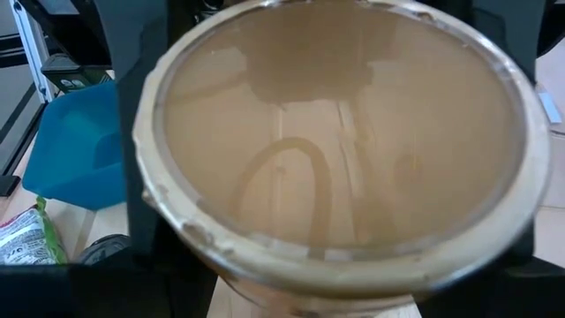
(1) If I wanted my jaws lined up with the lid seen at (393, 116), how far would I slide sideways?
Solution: Close to 0.5 inches to the right.
